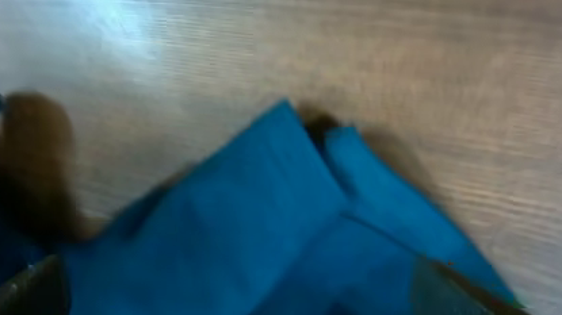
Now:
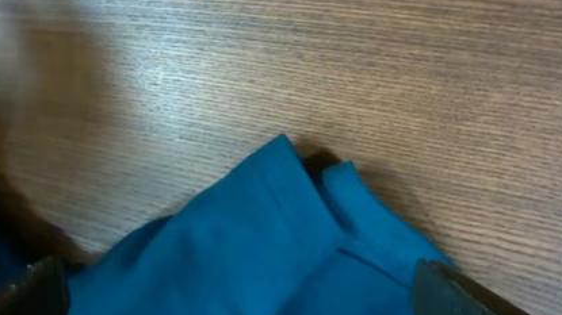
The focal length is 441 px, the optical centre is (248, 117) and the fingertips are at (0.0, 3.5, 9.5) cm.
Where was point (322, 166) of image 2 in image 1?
[323, 130]
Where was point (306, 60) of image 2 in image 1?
[307, 25]
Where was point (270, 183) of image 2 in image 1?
[273, 150]
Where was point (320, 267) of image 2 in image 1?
[323, 231]
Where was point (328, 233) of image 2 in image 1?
[331, 198]
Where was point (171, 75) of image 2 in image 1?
[170, 42]
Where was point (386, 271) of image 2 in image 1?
[388, 233]
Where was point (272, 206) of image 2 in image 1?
[276, 173]
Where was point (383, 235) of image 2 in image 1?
[386, 198]
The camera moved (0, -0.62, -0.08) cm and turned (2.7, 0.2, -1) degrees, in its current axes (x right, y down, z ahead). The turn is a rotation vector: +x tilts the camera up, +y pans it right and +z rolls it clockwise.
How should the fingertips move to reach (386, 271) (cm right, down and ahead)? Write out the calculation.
Same point in image 1: (388, 233)
Lens distortion: small
Without the rotation = (388, 233) rotated by (-2.7, -0.2, 1) degrees = (386, 258)
Parallax in y = 258 − 271 = -13 px
Pixels from centre = 258 − 117 = 141 px
Depth = (focal length × move down − pixels from centre × move ahead) ÷ parallax = (441 × (-0.62) − 141 × (-0.08)) ÷ (-13) = (-273.42 − (-11.28)) ÷ (-13) = -262.14 ÷ (-13) = 20.2 cm
Right of the camera = (x − centre x) × depth ÷ focal length = (386 − 248) × 20.2 ÷ 441 = 6.3 cm
Down from the camera = (y − centre y) × depth ÷ focal length = (271 − 117) × 20.2 ÷ 441 = 7.1 cm
From the fingertips = (right, down, depth) − fingertips = (6.3, 7.1, 20.2) − (0.0, 3.5, 9.5) = (6.3, 3.6, 10.7) cm
Between the fingers? no
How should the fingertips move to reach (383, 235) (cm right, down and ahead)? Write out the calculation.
Same point in image 1: (386, 198)
Lens distortion: small, but the parallax is too slight for a reliable depth
Depth by eye ≈ 18.7 cm
Right of the camera = (x − centre x) × depth ÷ focal length = (383 − 248) × 18.7 ÷ 441 = 5.7 cm
Down from the camera = (y − centre y) × depth ÷ focal length = (235 − 117) × 18.7 ÷ 441 = 5.0 cm
From the fingertips = (right, down, depth) − fingertips = (5.7, 5.0, 18.7) − (0.0, 3.5, 9.5) = (5.7, 1.5, 9.2) cm
Between the fingers? no
